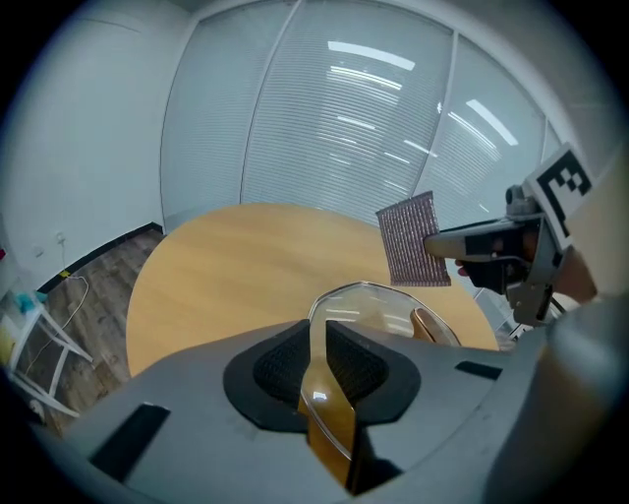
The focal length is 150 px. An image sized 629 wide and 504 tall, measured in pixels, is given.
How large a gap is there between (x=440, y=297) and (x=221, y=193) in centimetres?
132.9

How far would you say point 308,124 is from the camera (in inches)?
26.30

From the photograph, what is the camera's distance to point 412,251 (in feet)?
0.58

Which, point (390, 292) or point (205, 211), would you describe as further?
point (205, 211)

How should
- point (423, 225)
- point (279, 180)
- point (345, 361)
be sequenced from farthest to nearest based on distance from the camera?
point (279, 180), point (423, 225), point (345, 361)

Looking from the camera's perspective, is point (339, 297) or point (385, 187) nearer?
point (339, 297)

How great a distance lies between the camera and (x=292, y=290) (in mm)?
240

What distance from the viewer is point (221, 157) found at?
0.81 meters

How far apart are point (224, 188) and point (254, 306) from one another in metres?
1.06

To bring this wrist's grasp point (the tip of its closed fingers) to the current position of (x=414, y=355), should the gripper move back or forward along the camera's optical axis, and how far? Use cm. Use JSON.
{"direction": "back", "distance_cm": 5.8}

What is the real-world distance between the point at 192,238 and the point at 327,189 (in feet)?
2.37

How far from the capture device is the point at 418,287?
35.3 centimetres

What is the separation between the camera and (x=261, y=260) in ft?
0.94

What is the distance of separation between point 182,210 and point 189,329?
4.977ft

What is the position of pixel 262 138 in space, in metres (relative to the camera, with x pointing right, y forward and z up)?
(-0.330, 0.732, 0.672)

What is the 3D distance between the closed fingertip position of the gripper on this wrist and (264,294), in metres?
0.14

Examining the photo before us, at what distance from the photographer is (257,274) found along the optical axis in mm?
251

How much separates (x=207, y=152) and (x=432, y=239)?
132.8 centimetres

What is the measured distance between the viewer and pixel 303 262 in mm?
322

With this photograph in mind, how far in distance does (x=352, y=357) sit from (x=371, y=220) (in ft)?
2.86

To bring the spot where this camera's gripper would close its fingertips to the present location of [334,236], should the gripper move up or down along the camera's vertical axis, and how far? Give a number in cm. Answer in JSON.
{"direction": "up", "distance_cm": 10.1}

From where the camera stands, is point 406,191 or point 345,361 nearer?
point 345,361

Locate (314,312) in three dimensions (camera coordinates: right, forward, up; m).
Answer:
(-0.005, 0.212, -0.093)

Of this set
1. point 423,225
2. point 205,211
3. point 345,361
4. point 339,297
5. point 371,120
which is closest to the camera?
point 345,361

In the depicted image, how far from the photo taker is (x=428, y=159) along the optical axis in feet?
2.05

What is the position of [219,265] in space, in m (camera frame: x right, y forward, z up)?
(-0.178, 0.239, -0.027)

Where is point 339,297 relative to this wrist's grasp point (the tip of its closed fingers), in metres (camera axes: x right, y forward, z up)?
(0.030, 0.142, -0.030)
